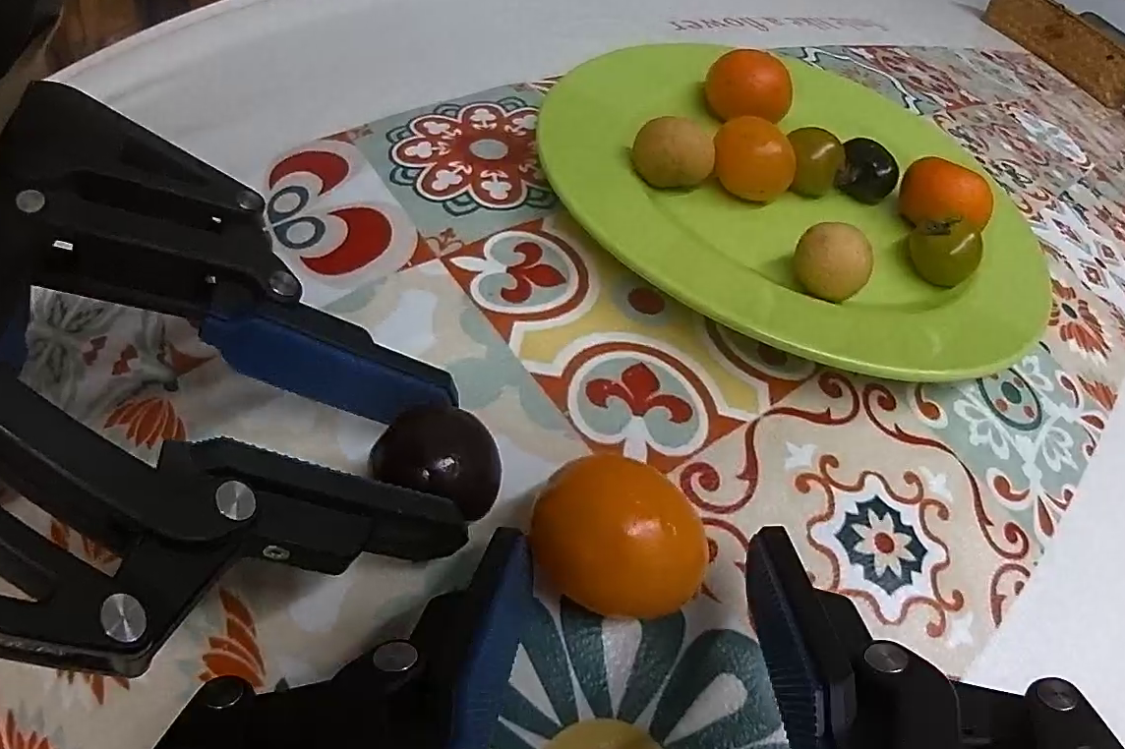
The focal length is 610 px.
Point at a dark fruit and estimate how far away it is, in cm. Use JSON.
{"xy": [437, 459], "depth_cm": 11.6}
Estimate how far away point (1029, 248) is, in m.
0.219
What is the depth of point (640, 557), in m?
0.110
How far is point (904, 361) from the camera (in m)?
0.159
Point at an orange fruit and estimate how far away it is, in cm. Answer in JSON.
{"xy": [621, 538], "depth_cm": 11.0}
